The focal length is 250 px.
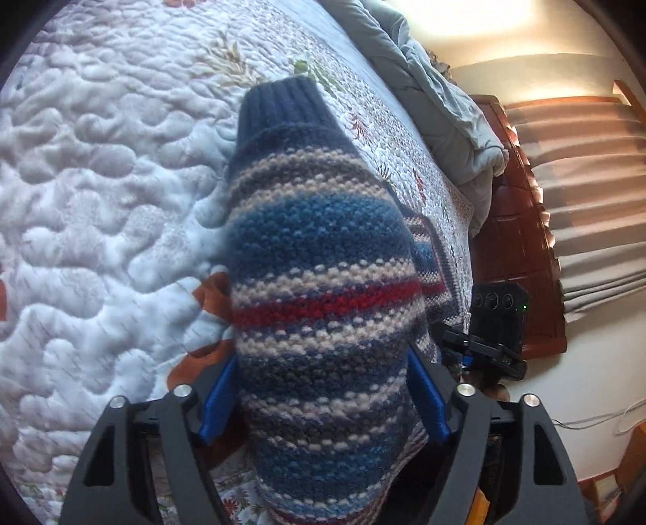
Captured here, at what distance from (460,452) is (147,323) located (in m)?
0.119

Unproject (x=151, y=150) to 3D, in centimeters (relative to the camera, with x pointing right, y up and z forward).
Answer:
(-8.6, 6.2, 8.9)

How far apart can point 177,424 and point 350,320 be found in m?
0.065

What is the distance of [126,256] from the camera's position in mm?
79

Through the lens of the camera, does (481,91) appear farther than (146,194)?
Yes

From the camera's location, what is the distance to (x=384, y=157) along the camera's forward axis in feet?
1.185

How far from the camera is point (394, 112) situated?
1.792ft

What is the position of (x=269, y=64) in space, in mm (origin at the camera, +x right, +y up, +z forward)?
(-54, 211, 178)

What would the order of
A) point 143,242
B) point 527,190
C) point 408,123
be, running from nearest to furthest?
point 143,242 → point 408,123 → point 527,190

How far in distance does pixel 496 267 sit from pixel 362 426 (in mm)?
1326

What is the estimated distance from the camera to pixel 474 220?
3.339ft

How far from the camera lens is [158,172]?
0.094 m

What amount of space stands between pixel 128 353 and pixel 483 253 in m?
1.384

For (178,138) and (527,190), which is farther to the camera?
(527,190)

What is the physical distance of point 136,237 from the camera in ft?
0.274

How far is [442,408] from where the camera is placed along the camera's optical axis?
0.068 m

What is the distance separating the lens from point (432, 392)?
2.98 inches
